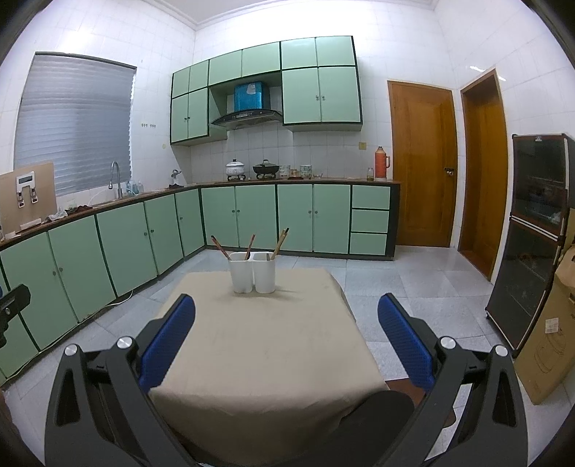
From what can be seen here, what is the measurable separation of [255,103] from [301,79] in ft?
1.980

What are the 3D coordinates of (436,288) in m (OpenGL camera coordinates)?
(1.228, -0.450, -1.504)

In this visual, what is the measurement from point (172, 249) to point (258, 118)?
5.397 feet

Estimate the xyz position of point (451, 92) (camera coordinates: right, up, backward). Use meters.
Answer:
(2.009, 1.737, -1.772)

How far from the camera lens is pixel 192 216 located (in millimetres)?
2321

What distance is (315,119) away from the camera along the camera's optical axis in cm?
197.2

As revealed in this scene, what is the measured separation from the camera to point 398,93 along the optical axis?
2004mm

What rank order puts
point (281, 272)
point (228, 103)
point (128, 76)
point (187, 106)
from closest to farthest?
point (281, 272) < point (128, 76) < point (187, 106) < point (228, 103)

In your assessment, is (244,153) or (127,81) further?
(244,153)

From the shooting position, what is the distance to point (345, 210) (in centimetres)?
206.9

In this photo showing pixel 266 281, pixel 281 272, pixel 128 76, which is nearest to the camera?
pixel 266 281

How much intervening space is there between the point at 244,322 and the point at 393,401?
1.388 feet

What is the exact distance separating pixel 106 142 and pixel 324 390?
2.549 m

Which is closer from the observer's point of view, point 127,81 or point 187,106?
point 127,81

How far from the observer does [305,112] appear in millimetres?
1973

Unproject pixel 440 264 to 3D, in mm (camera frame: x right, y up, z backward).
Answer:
(1574, -319, -1893)

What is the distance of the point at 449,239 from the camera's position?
2.322 meters

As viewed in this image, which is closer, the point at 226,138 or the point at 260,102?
the point at 260,102

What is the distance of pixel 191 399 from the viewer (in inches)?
12.62

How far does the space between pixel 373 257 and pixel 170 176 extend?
2.604 meters

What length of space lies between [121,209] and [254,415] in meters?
1.715

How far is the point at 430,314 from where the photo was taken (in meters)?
1.214

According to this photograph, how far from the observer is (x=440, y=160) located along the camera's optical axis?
2.106 meters
